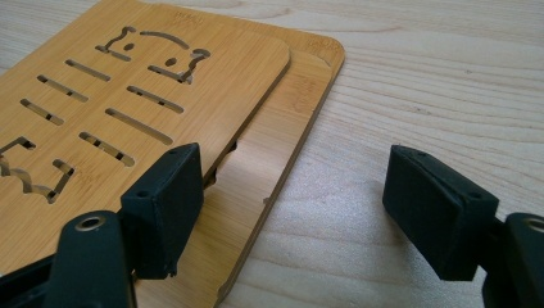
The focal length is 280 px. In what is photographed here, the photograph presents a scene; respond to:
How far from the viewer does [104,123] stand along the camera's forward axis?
12.5 cm

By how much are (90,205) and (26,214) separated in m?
0.031

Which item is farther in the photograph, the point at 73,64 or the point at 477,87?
the point at 73,64

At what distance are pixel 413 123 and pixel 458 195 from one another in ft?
0.211

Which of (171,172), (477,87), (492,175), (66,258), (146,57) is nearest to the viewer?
(66,258)

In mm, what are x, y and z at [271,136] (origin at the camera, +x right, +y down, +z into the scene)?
(0, -7, 117)

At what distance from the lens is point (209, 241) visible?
99 mm

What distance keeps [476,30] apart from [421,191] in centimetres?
12.3

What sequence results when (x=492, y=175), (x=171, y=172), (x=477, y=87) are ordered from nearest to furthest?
1. (x=171, y=172)
2. (x=492, y=175)
3. (x=477, y=87)

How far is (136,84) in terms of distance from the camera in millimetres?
136

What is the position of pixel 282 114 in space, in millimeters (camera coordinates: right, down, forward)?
(5, -17, 122)

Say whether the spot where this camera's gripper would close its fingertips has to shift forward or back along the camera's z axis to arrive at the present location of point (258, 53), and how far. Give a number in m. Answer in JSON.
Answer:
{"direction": "forward", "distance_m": 0.027}

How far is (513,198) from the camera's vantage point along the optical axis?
0.329 feet

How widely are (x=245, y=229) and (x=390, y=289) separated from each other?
0.052 m

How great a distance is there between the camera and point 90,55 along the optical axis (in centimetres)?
14.9

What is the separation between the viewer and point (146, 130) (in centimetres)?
11.8

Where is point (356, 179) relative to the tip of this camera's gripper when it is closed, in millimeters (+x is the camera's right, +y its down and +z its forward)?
(25, 4, -1)

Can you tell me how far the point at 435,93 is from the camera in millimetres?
127

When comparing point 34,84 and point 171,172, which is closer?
point 171,172

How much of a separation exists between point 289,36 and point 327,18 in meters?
0.029

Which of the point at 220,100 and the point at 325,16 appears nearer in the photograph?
the point at 220,100

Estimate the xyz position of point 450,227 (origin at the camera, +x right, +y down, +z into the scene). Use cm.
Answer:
(4.2, 1.7, 6.4)

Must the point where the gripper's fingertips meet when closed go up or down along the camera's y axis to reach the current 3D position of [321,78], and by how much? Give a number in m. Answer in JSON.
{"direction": "up", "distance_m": 0.041}

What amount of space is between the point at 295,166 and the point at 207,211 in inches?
1.57

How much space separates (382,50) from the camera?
14.5 centimetres

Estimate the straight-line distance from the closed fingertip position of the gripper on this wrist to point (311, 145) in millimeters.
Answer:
16

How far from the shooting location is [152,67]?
143 millimetres
